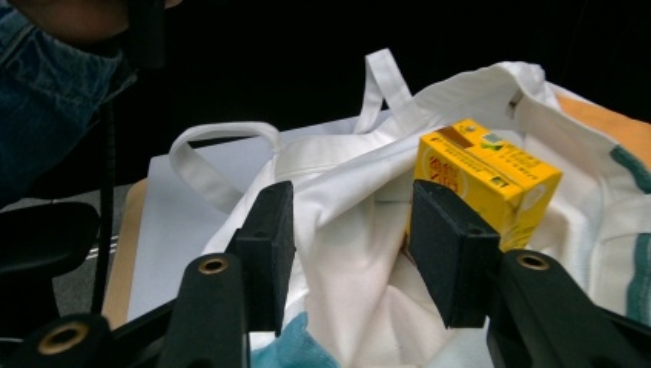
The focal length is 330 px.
Does this frame include the bag? True or false?
True

Locate a carton and estimate the distance from the camera (m). It may not be in the frame, in which case answer "N/A".
(482, 180), 0.161m

Taking 0.4m as the threshold, is the spot at pixel (522, 226) beyond it from the camera? True or false?
False

How far is the spot at pixel (426, 203) located from the spot at pixel (364, 123)? Use a full sentence.
Measured point to point, the spot at pixel (426, 203) and the spot at pixel (364, 123) are 0.314m apart.

